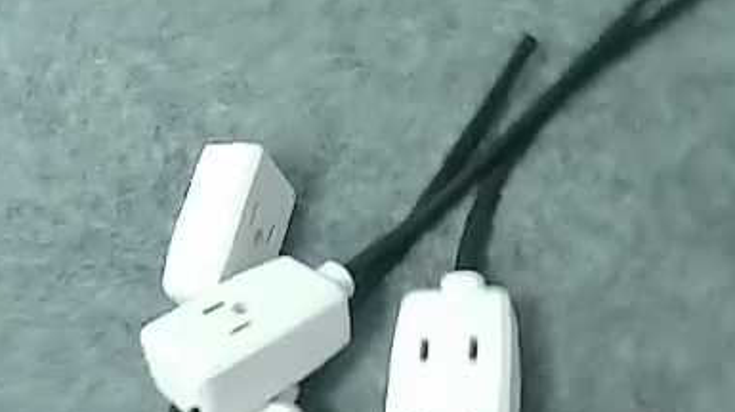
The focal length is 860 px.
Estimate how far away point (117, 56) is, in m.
0.28
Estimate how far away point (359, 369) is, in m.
0.21
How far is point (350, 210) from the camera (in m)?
0.23
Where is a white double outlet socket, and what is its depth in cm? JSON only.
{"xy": [451, 388], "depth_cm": 18.4}
